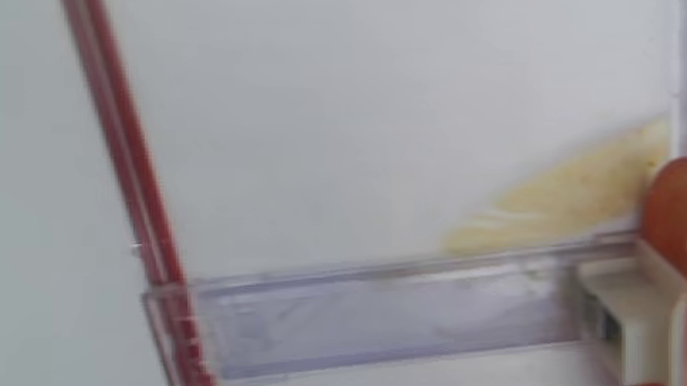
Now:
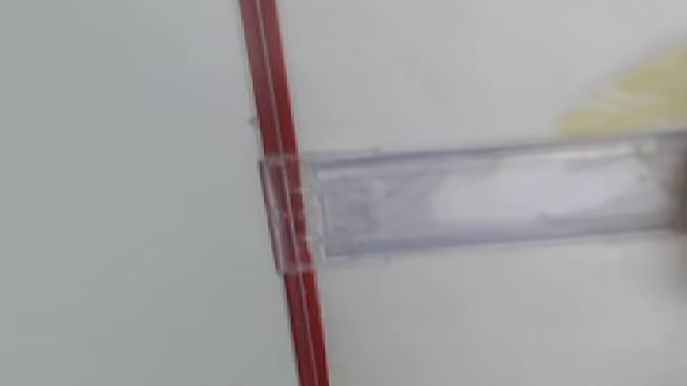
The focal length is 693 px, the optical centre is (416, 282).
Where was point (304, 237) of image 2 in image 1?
[200, 362]
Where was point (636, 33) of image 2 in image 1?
[509, 156]
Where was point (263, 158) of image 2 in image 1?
[147, 289]
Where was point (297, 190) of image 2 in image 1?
[187, 319]
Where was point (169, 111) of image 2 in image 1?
[51, 253]
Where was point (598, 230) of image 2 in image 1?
[494, 341]
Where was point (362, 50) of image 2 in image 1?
[238, 186]
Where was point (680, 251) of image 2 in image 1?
[578, 357]
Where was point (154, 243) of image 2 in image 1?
[50, 376]
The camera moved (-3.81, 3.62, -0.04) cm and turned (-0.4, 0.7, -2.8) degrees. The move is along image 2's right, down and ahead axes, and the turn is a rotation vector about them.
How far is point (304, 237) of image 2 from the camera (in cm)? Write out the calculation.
Match in image 1: (200, 362)
Lens distortion: small
Corrected for the turn = (200, 362) rotated by (0.4, -0.7, 2.8) degrees = (187, 347)
Parallax in x = 187 - 304 = -117 px
Pixels from centre = 187 - 416 = -229 px
Depth = (focal length * move right - pixels from centre * move ahead) / parallax = (693 * (-3.81) - (-229) * (-0.04)) / (-117) = (-2640.33 - 9.16) / (-117) = -2649.49 / (-117) = 22.6 cm
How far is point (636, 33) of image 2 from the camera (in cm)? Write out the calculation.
Match in image 1: (509, 156)
Lens distortion: small
Corrected for the turn = (509, 156) rotated by (0.4, -0.7, 2.8) degrees = (507, 156)
Parallax in x = 507 - 636 = -129 px
Pixels from centre = 507 - 416 = 91 px
Depth = (focal length * move right - pixels from centre * move ahead) / parallax = (693 * (-3.81) - 91 * (-0.04)) / (-129) = (-2640.33 - (-3.64)) / (-129) = -2636.69 / (-129) = 20.4 cm
